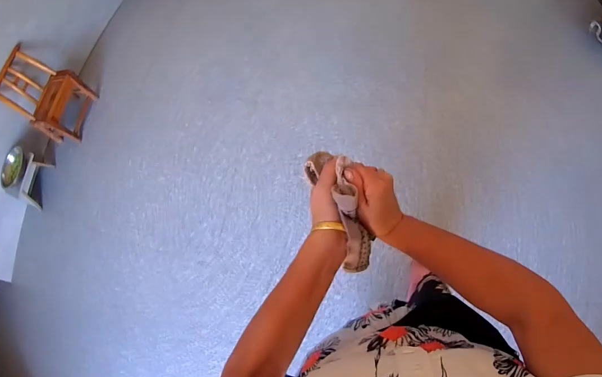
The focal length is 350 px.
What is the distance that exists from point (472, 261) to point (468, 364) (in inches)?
4.66

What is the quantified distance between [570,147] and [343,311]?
1185 millimetres

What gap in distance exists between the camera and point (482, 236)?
115.6 centimetres

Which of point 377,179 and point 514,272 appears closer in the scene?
point 514,272

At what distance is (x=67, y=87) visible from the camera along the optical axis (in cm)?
148.1

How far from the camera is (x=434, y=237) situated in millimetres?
375

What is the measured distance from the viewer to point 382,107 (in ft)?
4.598

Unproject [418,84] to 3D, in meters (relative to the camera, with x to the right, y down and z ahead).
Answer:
(0.521, -0.459, 1.414)

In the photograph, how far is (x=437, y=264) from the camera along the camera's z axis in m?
0.364

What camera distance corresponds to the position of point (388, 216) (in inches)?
16.20

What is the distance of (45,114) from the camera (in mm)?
1390

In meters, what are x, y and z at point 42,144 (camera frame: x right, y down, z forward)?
(-1.482, -0.195, 1.538)

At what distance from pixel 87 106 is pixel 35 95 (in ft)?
1.090

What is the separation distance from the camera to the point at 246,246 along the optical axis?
1.315 meters

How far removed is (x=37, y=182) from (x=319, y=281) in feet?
6.395

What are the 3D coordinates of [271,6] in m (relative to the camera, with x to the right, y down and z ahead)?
(-0.190, -1.019, 1.756)

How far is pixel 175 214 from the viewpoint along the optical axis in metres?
1.423

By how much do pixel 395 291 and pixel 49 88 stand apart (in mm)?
1925

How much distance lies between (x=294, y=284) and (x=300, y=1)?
176.9 cm
